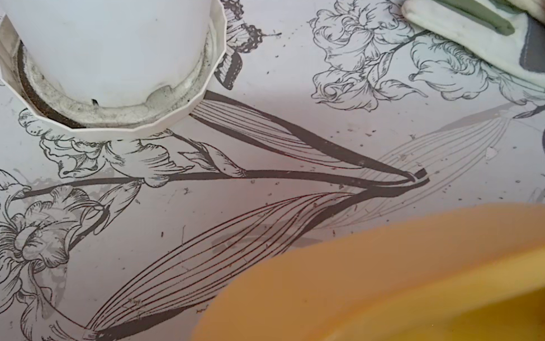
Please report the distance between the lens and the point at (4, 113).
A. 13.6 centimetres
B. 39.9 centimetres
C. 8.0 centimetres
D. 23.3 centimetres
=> D.
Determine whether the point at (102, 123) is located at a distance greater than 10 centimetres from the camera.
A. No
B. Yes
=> B.
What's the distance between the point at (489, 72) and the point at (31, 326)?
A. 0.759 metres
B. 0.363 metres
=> B.
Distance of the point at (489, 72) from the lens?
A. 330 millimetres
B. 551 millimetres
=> A.
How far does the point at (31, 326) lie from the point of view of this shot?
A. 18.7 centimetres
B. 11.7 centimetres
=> A.
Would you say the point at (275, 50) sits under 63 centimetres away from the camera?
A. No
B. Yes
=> B.
